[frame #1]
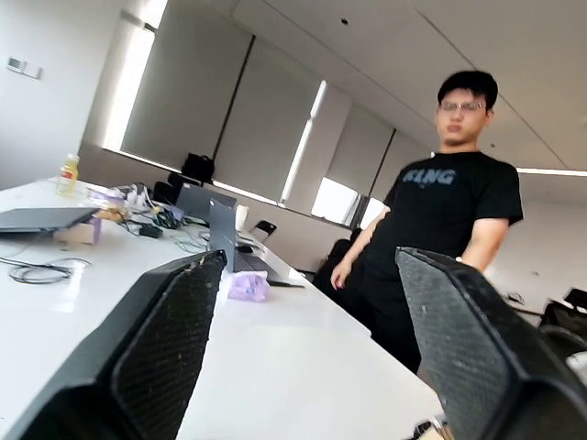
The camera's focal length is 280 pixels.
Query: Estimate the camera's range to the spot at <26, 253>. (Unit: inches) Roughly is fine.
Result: Approximately 25 inches.
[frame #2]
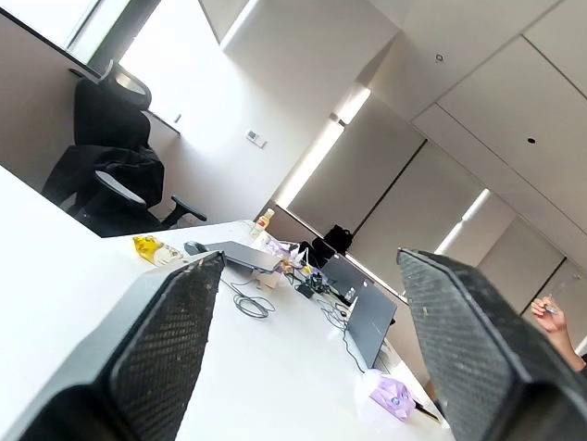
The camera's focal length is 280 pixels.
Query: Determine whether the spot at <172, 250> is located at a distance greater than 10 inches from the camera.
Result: Yes.
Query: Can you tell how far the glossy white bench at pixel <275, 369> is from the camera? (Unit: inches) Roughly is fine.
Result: Approximately 21 inches.
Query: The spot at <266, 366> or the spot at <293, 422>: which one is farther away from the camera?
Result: The spot at <266, 366>.
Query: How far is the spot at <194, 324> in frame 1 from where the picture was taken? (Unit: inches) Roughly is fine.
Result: Approximately 3 inches.
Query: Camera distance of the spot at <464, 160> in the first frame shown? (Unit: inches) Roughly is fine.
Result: Approximately 37 inches.
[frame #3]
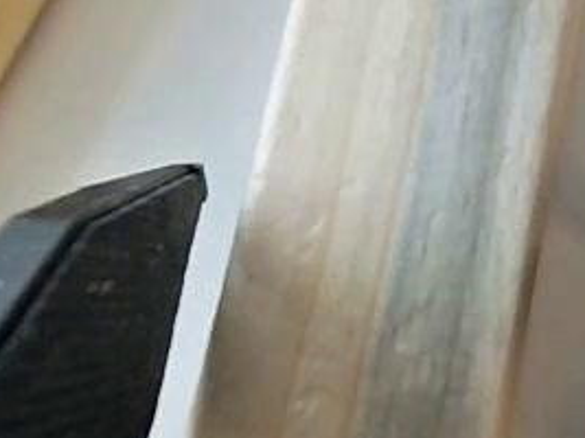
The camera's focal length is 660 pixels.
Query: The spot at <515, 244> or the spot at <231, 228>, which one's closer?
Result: The spot at <515, 244>.
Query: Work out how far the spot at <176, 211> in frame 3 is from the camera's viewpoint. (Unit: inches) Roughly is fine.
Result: Approximately 4 inches.
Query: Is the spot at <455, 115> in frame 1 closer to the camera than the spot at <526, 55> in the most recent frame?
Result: No.
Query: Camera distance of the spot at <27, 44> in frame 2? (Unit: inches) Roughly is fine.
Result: Approximately 41 inches.
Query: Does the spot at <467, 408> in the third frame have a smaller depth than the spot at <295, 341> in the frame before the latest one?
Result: Yes.
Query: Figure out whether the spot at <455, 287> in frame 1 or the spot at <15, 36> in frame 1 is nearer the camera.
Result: The spot at <455, 287> in frame 1.
